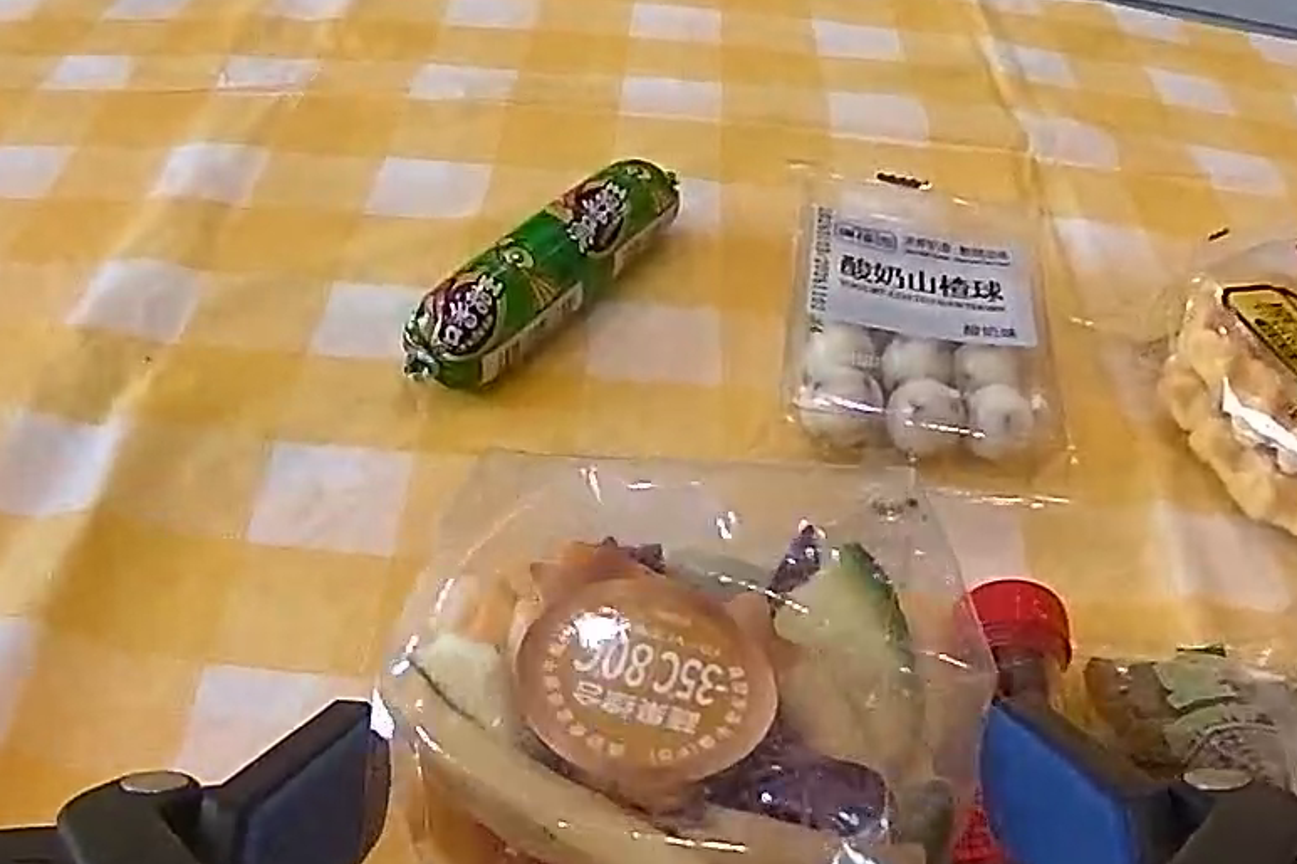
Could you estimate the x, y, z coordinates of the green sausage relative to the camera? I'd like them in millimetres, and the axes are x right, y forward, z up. (-30, 268, 34)
